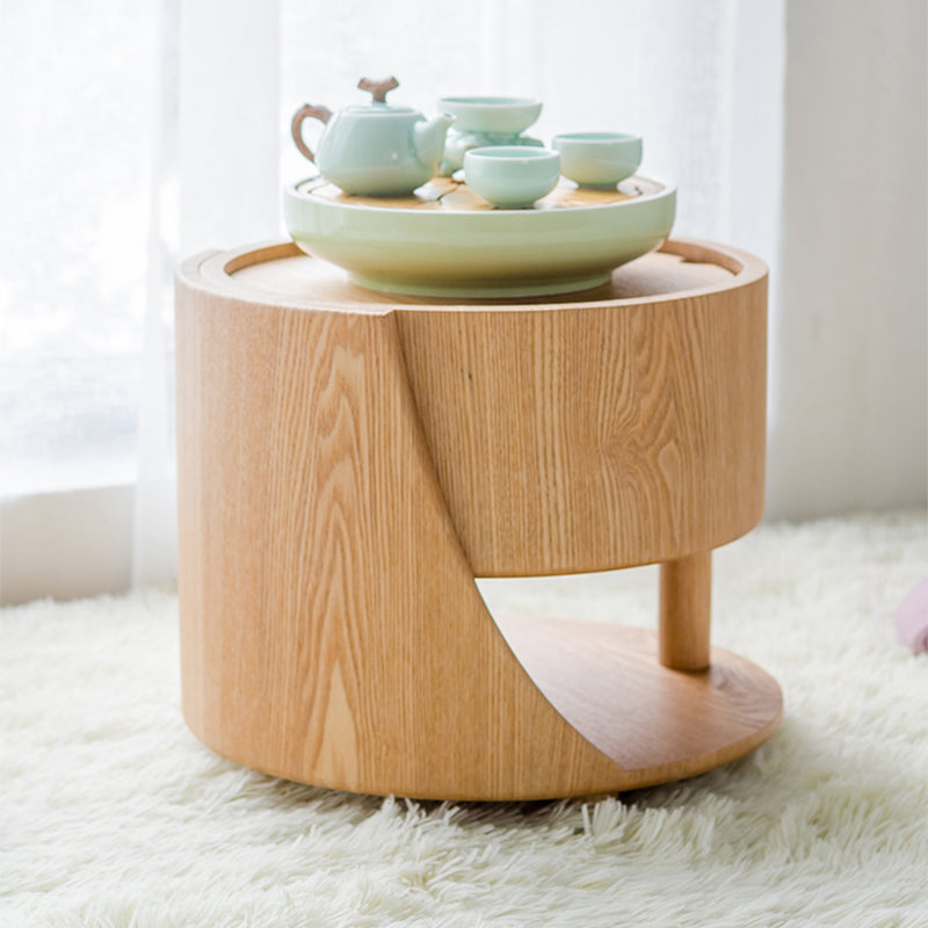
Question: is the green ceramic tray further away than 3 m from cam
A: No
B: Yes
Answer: A

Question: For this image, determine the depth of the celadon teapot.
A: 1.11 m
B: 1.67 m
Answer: B

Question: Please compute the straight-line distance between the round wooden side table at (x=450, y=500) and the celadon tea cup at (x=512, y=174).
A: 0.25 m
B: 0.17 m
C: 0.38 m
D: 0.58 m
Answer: A

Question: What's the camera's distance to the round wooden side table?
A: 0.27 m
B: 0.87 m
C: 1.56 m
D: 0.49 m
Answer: C

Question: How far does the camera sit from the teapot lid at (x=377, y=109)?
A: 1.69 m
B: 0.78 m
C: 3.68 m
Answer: A

